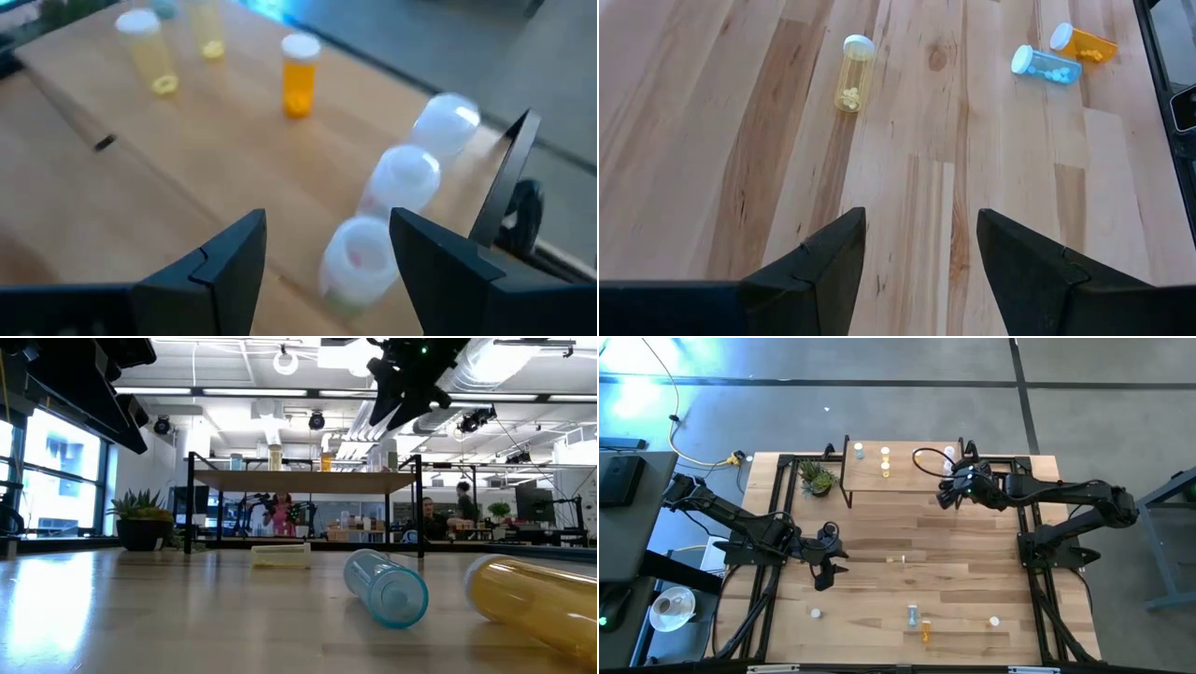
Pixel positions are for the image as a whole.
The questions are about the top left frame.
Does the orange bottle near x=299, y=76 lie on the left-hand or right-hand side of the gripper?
left

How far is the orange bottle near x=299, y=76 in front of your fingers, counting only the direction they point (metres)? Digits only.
0.124

